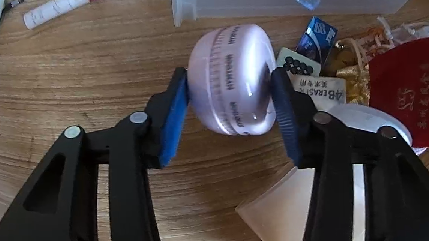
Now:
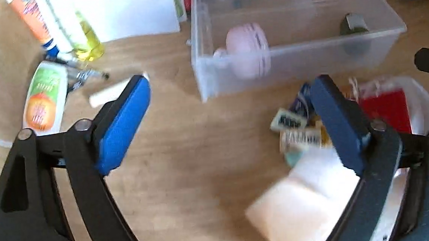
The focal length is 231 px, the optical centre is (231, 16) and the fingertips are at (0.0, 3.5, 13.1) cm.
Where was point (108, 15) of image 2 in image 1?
out of view
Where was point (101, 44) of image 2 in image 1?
out of view
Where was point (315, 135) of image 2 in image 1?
[338, 88]
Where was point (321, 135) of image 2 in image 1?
[346, 89]
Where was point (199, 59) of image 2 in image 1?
out of view
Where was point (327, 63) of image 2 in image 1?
out of view
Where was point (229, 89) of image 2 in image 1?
[213, 10]
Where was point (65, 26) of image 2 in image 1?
out of view
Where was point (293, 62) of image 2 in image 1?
out of view
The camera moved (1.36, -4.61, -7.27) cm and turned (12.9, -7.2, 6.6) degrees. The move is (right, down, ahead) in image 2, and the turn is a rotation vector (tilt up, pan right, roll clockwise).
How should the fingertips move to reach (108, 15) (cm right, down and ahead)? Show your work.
In image 1: out of view, so can't triangulate
Depth: about 29.3 cm
Right of the camera: about -17.3 cm
Down from the camera: about -0.2 cm
Offset = (right, down, depth) - fingertips = (-17.3, -0.2, 29.3) - (0.0, 3.5, 13.1) = (-17.3, -3.7, 16.2) cm
Between the fingers? no
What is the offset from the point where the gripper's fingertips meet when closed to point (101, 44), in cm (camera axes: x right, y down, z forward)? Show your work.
In image 1: out of view, so can't triangulate
Depth: about 30.3 cm
Right of the camera: about -19.3 cm
Down from the camera: about 4.2 cm
Offset = (right, down, depth) - fingertips = (-19.3, 4.2, 30.3) - (0.0, 3.5, 13.1) = (-19.3, 0.7, 17.2) cm
Between the fingers? no
